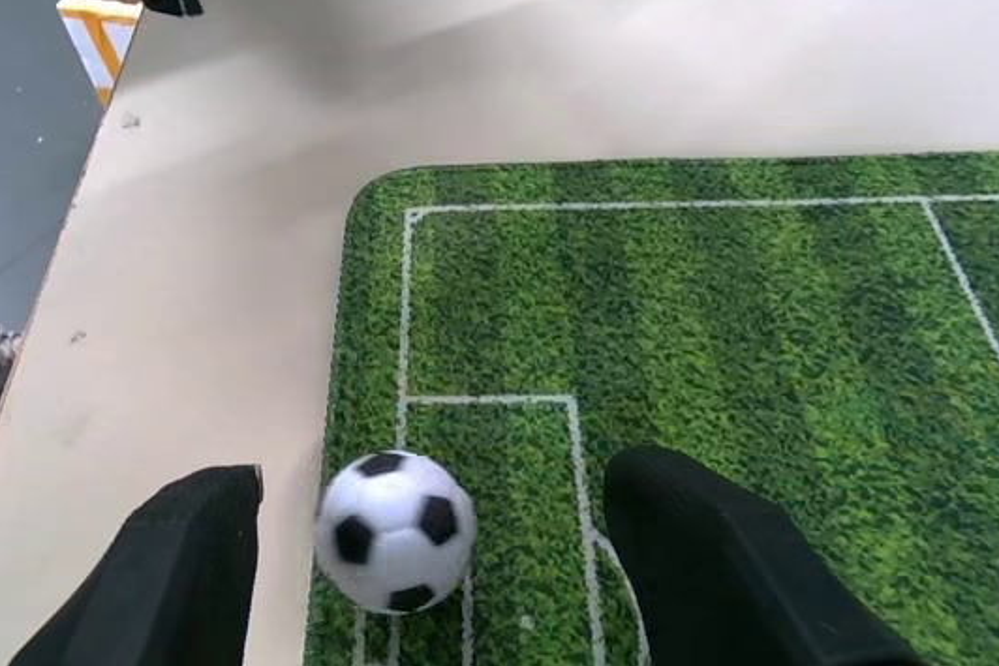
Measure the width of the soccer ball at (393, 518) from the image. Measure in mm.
Roughly 22 millimetres

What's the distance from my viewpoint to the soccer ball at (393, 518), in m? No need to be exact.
Roughly 0.10 metres

